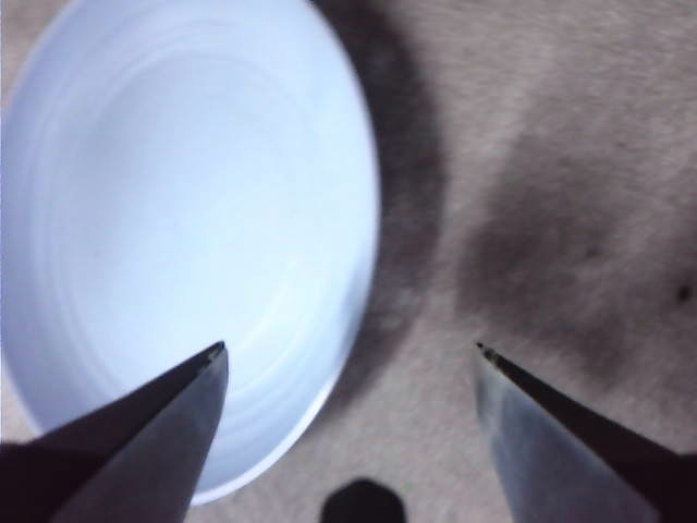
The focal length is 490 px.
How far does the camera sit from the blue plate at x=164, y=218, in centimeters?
That's 20.6 centimeters.
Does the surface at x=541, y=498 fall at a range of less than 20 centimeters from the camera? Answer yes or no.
yes
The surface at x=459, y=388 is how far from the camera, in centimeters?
Around 15.3 centimeters.
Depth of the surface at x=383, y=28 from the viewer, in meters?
Roughly 0.167 meters from the viewpoint.
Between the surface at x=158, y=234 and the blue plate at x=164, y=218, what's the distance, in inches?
Best guess: 0.3 inches.
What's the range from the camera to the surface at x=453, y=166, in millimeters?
The camera is 155 millimeters from the surface at x=453, y=166.
